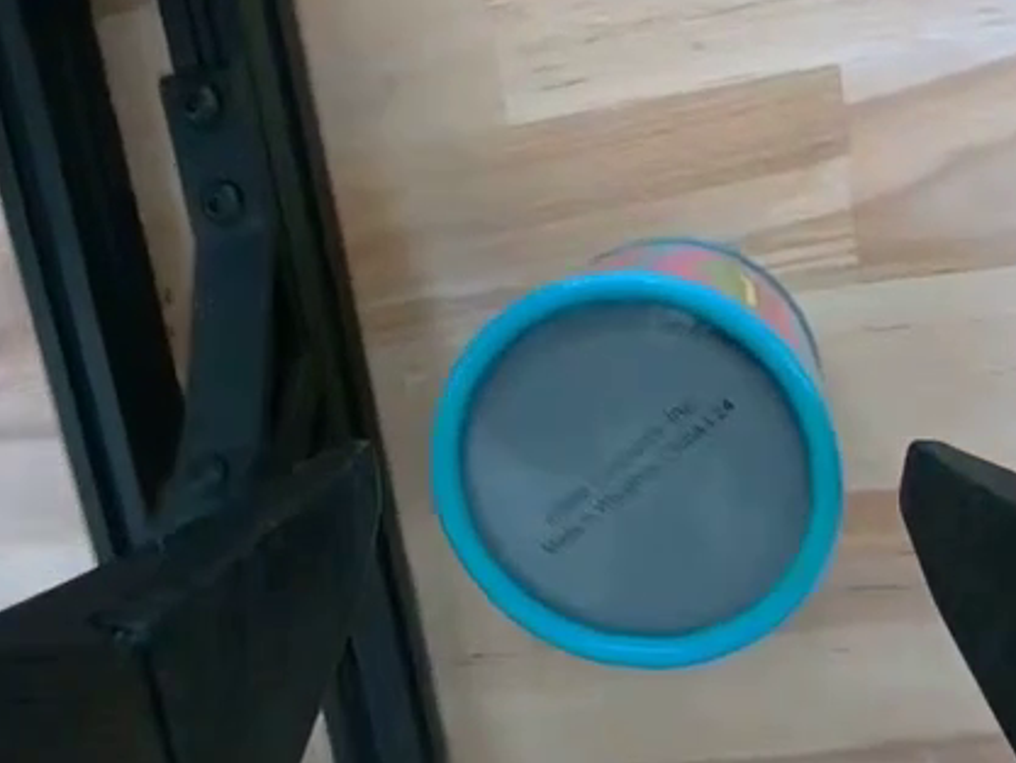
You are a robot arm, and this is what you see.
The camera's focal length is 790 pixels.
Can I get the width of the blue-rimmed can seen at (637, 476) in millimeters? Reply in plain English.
Something like 64 mm.
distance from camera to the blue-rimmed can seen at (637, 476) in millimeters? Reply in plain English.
About 124 mm from the camera.
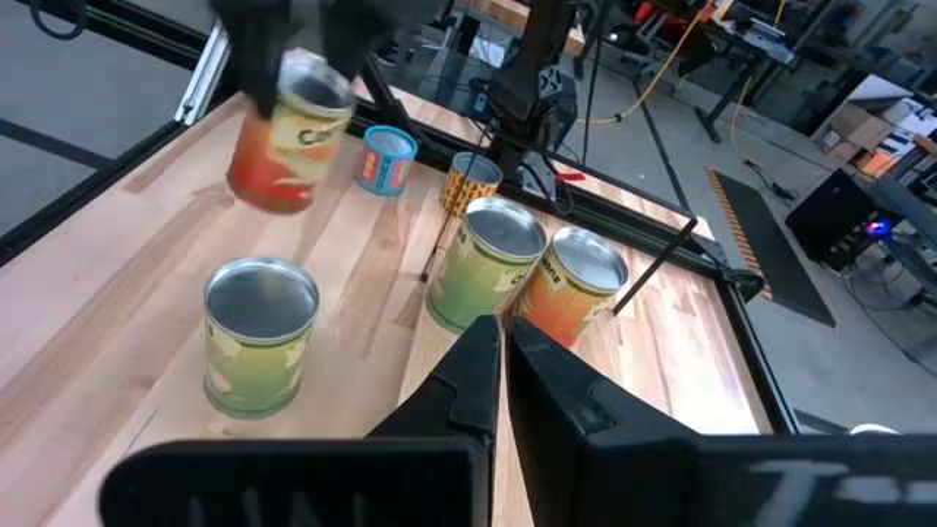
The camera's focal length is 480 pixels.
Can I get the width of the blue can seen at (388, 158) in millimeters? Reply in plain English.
Something like 54 mm.
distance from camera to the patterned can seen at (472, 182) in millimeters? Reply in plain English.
About 561 mm from the camera.
